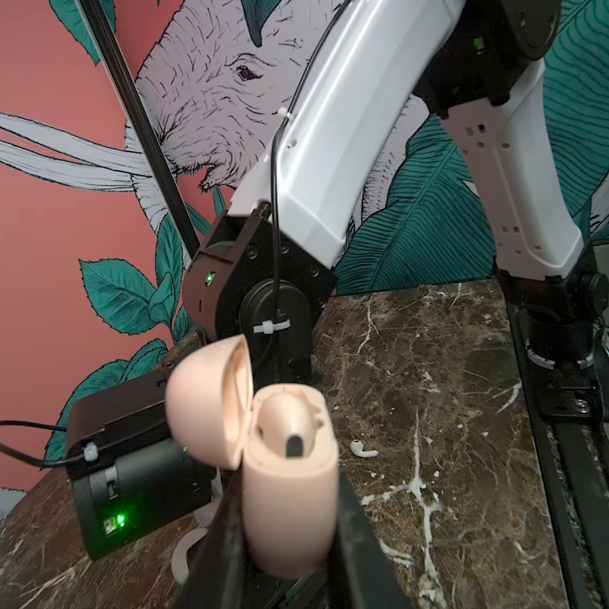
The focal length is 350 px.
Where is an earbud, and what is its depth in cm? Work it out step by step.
Location: (285, 439)
Edges: (256, 424), (315, 424)
Size in the image = 315 − 256 = 59 px
Real size ≈ 1.3 cm
Depth = focal length × real size / size in the image = 350 × 1.3 / 59 = 7.7 cm
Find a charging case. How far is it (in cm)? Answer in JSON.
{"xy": [213, 405], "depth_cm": 7.9}
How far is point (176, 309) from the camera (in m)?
0.933
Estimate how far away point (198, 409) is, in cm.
8.0
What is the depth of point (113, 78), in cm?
82.9
